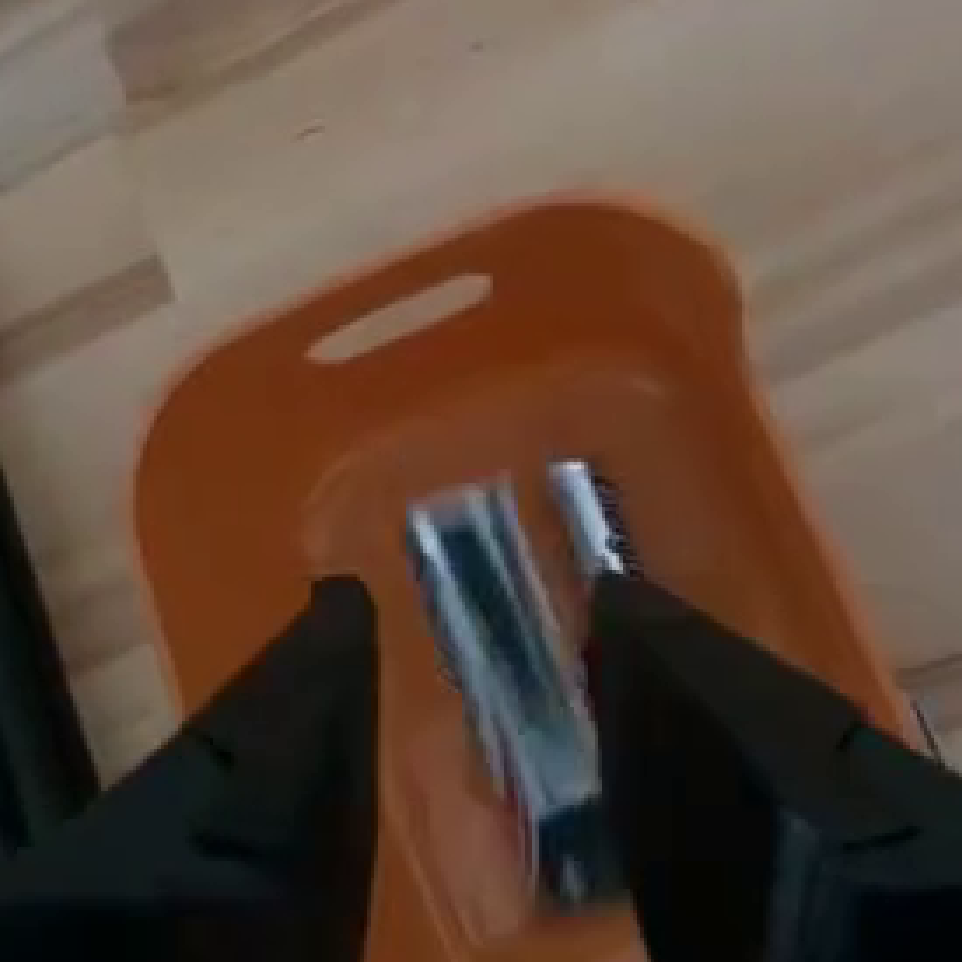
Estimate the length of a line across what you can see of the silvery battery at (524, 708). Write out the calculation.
Real size ≈ 8.2 cm
Edges: (449, 492), (591, 902)
Apparent size = √((591 − 449)² + (902 − 492)²) = 434 px
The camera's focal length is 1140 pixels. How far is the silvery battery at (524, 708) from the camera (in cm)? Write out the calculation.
Depth = focal length × real size / apparent size = 1140 × 8.2 / 434 = 21.5 cm
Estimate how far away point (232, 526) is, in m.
0.218
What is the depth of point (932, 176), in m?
0.215
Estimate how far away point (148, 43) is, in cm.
27.2
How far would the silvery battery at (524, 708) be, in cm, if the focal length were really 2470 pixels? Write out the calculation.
Depth = focal length × real size / apparent size = 2470 × 8.2 / 434 = 46.7 cm
